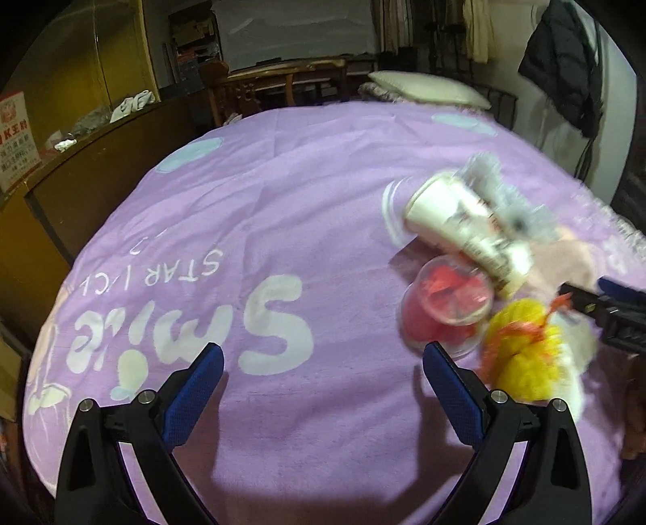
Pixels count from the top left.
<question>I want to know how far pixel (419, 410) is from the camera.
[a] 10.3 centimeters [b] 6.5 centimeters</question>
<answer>a</answer>
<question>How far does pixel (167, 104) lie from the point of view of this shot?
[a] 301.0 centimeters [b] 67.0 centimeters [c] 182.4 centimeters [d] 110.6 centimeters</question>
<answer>b</answer>
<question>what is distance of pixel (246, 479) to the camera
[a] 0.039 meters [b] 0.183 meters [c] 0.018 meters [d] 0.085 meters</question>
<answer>d</answer>
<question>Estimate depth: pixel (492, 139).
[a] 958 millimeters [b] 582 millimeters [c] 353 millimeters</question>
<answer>c</answer>
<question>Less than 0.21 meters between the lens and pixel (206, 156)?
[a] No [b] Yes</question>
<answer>a</answer>
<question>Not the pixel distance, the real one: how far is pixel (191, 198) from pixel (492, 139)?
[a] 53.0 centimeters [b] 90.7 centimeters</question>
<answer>a</answer>
